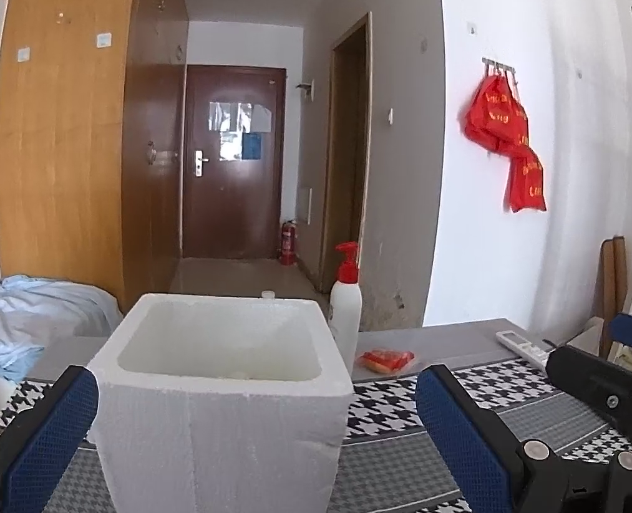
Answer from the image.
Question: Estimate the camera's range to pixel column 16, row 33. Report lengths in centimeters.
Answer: 99.6 centimeters

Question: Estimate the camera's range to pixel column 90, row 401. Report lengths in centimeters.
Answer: 9.2 centimeters

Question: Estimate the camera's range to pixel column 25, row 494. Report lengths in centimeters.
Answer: 5.3 centimeters

